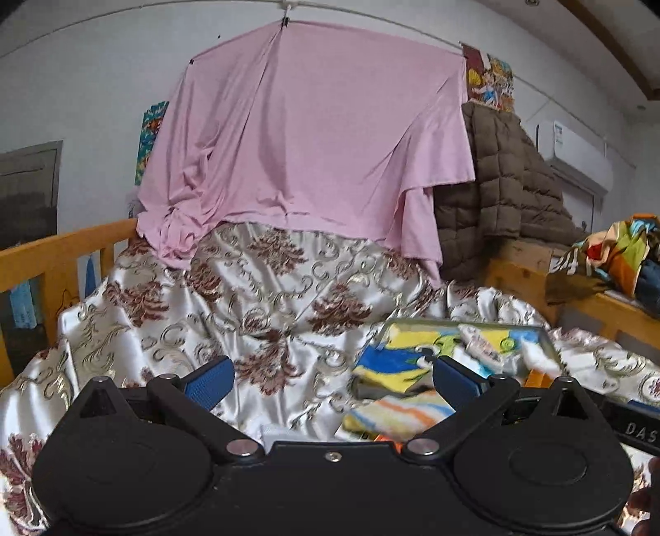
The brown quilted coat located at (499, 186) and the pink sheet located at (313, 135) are 72.5 cm apart.
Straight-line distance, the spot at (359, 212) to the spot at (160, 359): 97.6 cm.
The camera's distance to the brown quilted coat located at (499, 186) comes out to 82.4 cm.
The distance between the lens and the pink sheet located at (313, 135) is 112.5 cm.
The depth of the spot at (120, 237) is 70.3 cm.
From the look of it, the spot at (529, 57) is 129.9 cm from the camera.
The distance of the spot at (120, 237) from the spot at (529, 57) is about 239.7 cm.
